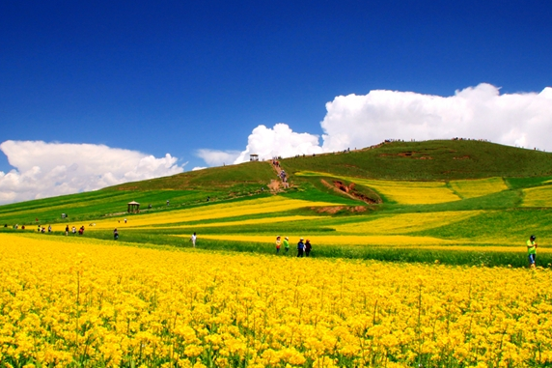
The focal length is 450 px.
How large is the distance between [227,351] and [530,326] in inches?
225

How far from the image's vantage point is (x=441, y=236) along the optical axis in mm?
37561

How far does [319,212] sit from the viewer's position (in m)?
59.8

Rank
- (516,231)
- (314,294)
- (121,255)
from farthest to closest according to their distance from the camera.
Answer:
(516,231) → (121,255) → (314,294)

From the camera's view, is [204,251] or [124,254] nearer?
[124,254]

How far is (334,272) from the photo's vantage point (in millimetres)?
17011

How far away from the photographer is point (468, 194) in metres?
79.9

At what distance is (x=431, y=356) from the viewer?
266 inches

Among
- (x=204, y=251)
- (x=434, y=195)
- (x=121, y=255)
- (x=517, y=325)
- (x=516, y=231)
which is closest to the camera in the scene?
(x=517, y=325)

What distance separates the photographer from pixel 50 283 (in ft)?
34.3

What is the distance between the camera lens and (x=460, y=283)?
1464cm

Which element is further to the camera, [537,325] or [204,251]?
[204,251]

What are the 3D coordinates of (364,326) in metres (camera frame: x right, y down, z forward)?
(1.40, 2.27, 7.33)

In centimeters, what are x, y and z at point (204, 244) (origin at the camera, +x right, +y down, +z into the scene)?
(-560, 470, 3476)

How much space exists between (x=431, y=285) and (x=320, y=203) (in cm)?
5365

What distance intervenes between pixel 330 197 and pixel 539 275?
58111mm

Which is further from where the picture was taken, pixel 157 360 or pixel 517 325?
pixel 517 325

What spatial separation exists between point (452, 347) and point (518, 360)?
86cm

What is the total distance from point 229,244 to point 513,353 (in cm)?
2877

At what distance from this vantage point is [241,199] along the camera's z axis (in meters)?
76.8

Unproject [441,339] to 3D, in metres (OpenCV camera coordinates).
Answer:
(2.42, 2.27, 6.79)

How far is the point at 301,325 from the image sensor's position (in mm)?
6626

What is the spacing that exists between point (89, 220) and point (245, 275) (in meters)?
63.8
